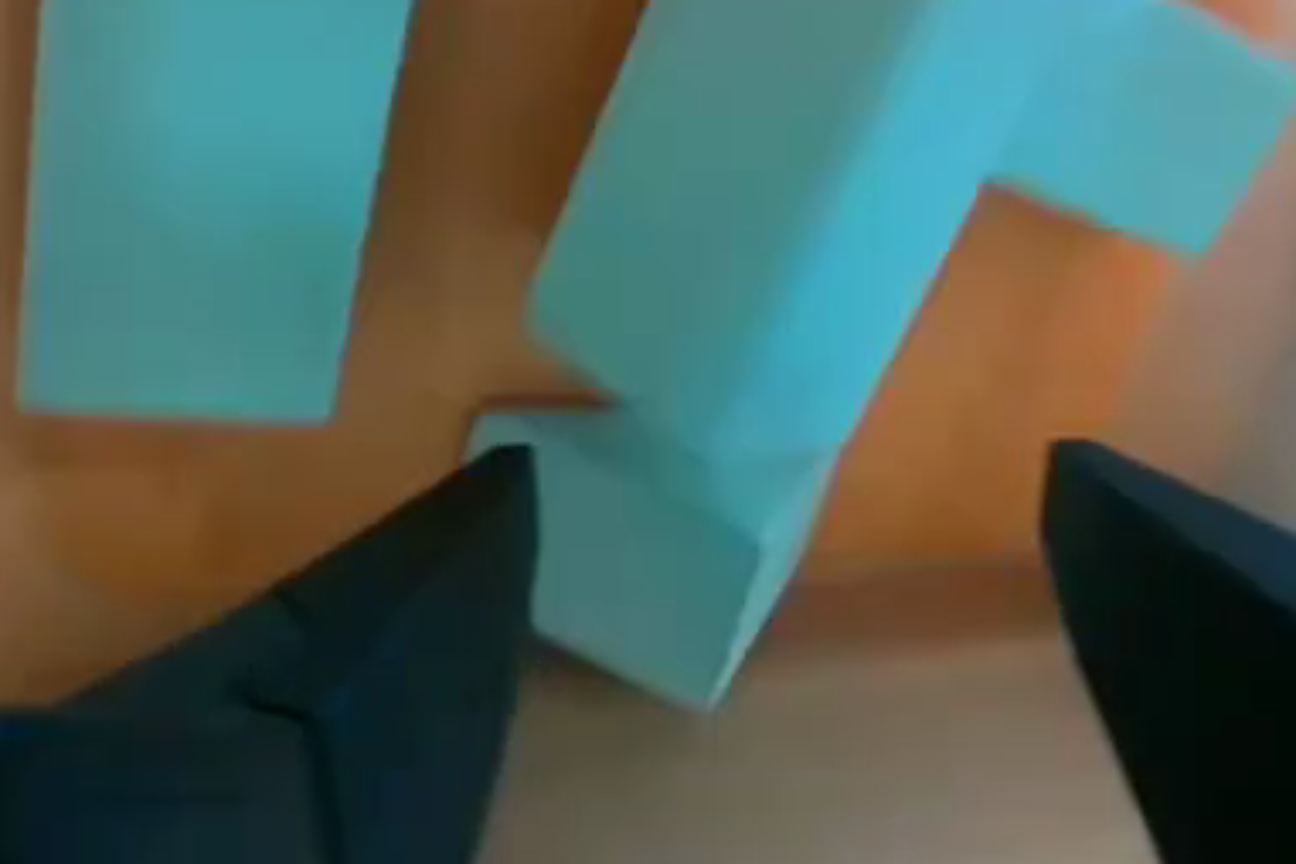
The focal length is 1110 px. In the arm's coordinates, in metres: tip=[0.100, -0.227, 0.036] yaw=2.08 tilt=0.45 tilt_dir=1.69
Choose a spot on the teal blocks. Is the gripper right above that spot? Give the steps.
Teal blocks: pixel (777, 263)
Where the gripper would land: (630, 303)
Error right in the image ≈ 0.001 m
Error up in the image ≈ 0.022 m
Image right, in the arm's axes = (cos(yaw), sin(yaw)) = (cos(2.08), sin(2.08)) = (-0.487, 0.873)
Image up, in the arm's axes = (-sin(yaw), cos(yaw)) = (-0.873, -0.487)
Move = error right × image right + error up × image up = 0.001 × (-0.487, 0.873) + 0.022 × (-0.873, -0.487) = (-0.020, -0.010) m
Goal = tip + move = (0.100, -0.227) + (-0.020, -0.010) = (0.080, -0.237) m
Length of the move = √((-0.020)² + (-0.010)²) = 0.022 m
Lined up (within 0.02 m)? 0.022 ≥ 0.02, so no
